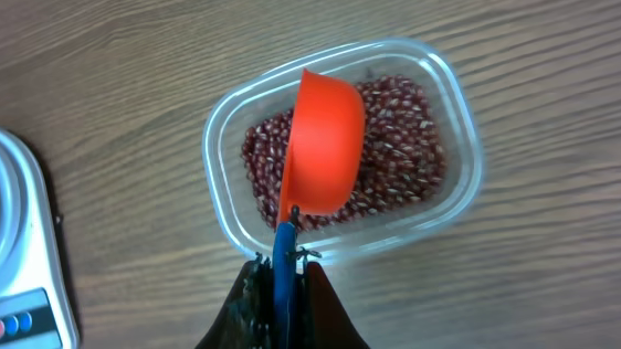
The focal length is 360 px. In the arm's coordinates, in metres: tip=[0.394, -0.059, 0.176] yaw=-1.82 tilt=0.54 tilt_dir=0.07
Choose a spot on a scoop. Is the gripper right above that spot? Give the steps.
Scoop: pixel (327, 172)
Spot straight below the gripper: (293, 280)
Error right in the picture: about 0.004 m
Error up in the picture: about 0.029 m
Picture right, in the arm's axes = (cos(yaw), sin(yaw)) = (cos(-1.82), sin(-1.82)) = (-0.247, -0.969)
Picture up, in the arm's axes = (-sin(yaw), cos(yaw)) = (0.969, -0.247)
Move = error right * picture right + error up * picture up = 0.004 * (-0.247, -0.969) + 0.029 * (0.969, -0.247) = (0.027, -0.011) m
Target = tip + move = (0.394, -0.059) + (0.027, -0.011) = (0.421, -0.070) m
Length of the move = sqrt(0.027^2 + (-0.011)^2) = 0.029 m
Lined up (within 0.02 m)? 0.029 >= 0.02, so no
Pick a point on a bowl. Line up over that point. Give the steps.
Bowl: pixel (357, 62)
Spot straight below the gripper: (293, 280)
Error right in the picture: about 0.015 m
Error up in the picture: about 0.098 m
Picture right, in the arm's axes = (cos(yaw), sin(yaw)) = (cos(-1.82), sin(-1.82)) = (-0.247, -0.969)
Picture up, in the arm's axes = (-sin(yaw), cos(yaw)) = (0.969, -0.247)
Move = error right * picture right + error up * picture up = 0.015 * (-0.247, -0.969) + 0.098 * (0.969, -0.247) = (0.091, -0.039) m
Target = tip + move = (0.394, -0.059) + (0.091, -0.039) = (0.485, -0.098) m
Length of the move = sqrt(0.091^2 + (-0.039)^2) = 0.099 m
Lined up already (within 0.02 m)? 0.099 >= 0.02, so no
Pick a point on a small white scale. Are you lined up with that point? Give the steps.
Small white scale: pixel (8, 312)
Spot straight below the gripper: (293, 280)
Error right in the picture: about -0.281 m
Error up in the picture: about -0.089 m
Picture right, in the arm's axes = (cos(yaw), sin(yaw)) = (cos(-1.82), sin(-1.82)) = (-0.247, -0.969)
Picture up, in the arm's axes = (-sin(yaw), cos(yaw)) = (0.969, -0.247)
Move = error right * picture right + error up * picture up = -0.281 * (-0.247, -0.969) + (-0.089) * (0.969, -0.247) = (-0.017, 0.294) m
Target = tip + move = (0.394, -0.059) + (-0.017, 0.294) = (0.377, 0.235) m
Length of the move = sqrt((-0.017)^2 + 0.294^2) = 0.294 m
Lined up (within 0.02 m)? 0.294 >= 0.02, so no
